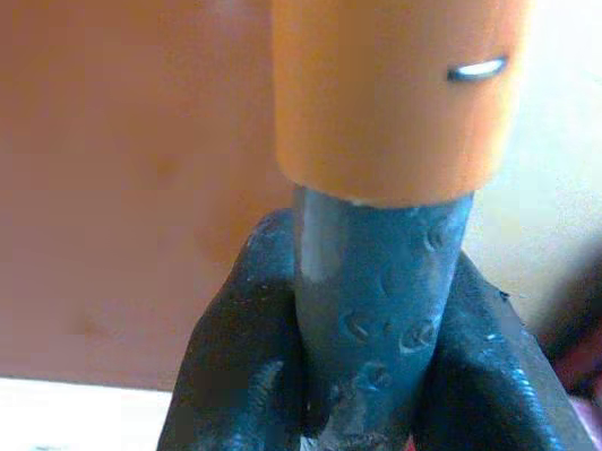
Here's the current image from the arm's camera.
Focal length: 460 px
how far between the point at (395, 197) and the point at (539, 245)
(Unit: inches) Approx. 34.0 in
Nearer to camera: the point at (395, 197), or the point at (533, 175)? The point at (395, 197)
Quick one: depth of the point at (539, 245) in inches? Approx. 32.0 in
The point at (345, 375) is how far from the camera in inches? Approx. 2.5 in
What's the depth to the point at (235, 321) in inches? Approx. 2.5 in
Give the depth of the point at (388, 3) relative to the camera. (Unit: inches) Approx. 1.7 in
